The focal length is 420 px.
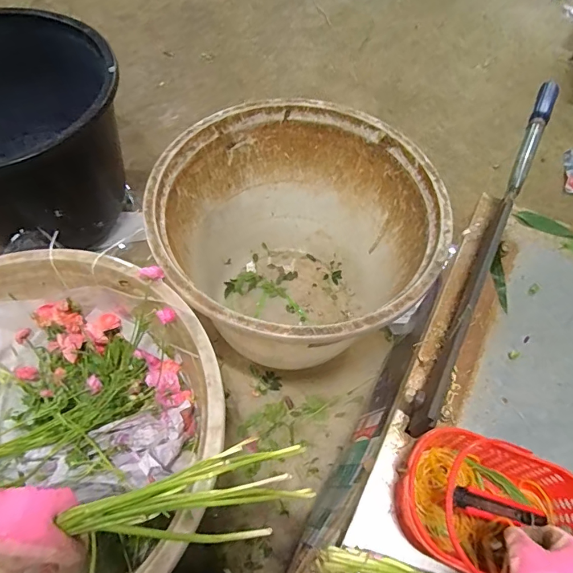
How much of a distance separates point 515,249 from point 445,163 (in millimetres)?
1472

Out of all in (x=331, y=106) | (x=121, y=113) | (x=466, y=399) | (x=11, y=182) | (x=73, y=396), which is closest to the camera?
(x=466, y=399)

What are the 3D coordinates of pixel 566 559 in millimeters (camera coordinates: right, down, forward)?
(229, 223, 348)

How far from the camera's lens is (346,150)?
1.278 metres

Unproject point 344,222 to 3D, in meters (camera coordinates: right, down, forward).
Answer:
(0.206, -0.228, 1.508)

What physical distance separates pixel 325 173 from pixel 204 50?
1368 millimetres

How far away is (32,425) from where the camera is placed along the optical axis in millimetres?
993

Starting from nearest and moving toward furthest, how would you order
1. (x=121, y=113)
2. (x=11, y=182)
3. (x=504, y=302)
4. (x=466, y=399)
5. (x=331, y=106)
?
(x=466, y=399) < (x=504, y=302) < (x=331, y=106) < (x=11, y=182) < (x=121, y=113)

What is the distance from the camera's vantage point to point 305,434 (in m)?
1.315

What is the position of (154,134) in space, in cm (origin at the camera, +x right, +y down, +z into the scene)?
(-60.2, -69.3, 193.7)

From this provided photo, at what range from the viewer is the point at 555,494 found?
0.488 metres

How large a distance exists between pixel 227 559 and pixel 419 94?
2207mm

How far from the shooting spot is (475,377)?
0.598 m

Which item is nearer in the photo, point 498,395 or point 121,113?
point 498,395

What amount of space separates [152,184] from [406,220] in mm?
691

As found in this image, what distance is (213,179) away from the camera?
1.254m

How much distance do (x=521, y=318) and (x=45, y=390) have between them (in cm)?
103.1

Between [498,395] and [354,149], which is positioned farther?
[354,149]

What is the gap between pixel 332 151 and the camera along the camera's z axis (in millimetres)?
1305

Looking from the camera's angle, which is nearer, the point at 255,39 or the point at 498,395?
the point at 498,395

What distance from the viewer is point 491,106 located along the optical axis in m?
2.194

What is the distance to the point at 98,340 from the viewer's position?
103.7cm

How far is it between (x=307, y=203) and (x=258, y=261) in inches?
11.04
